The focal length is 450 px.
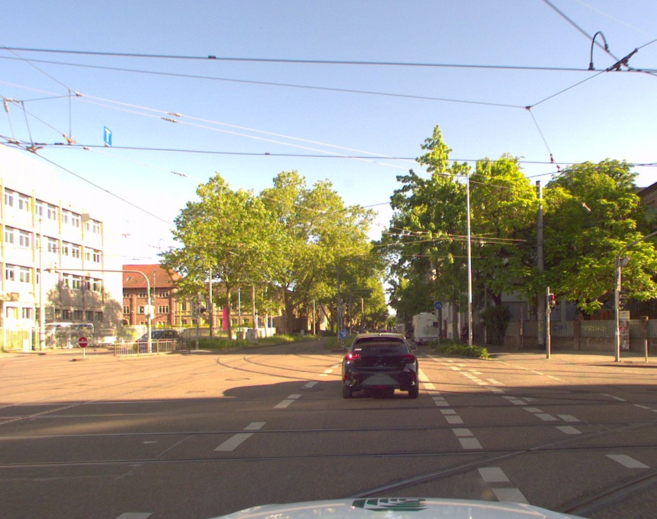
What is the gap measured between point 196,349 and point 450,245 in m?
19.6

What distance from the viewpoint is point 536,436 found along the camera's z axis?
5716 mm

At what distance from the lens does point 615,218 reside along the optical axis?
76.9 feet

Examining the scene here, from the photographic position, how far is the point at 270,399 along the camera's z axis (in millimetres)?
10092

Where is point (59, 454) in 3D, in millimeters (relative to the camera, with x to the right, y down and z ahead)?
(-3514, 2567, 6101)

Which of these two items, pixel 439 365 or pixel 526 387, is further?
pixel 439 365

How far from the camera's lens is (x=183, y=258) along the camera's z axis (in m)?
40.6

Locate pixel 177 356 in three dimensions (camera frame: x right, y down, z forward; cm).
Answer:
(-914, 605, 2851)

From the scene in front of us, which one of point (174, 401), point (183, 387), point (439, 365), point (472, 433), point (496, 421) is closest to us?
point (472, 433)

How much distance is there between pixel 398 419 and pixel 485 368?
377 inches

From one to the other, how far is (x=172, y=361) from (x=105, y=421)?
1818cm

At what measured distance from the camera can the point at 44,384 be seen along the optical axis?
15456 mm

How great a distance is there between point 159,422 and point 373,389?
391cm

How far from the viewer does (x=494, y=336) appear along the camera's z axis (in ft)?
104

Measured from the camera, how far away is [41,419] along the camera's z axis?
879cm

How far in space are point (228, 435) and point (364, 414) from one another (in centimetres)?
238

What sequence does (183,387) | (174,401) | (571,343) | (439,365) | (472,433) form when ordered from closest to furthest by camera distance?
(472,433)
(174,401)
(183,387)
(439,365)
(571,343)

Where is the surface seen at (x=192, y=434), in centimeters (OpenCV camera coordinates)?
(-202, 263, 679)

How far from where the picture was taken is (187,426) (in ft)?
24.8

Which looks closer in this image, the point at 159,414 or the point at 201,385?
the point at 159,414

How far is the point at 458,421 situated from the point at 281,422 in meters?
2.92

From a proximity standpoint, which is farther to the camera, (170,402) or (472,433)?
(170,402)

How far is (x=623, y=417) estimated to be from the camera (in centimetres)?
670
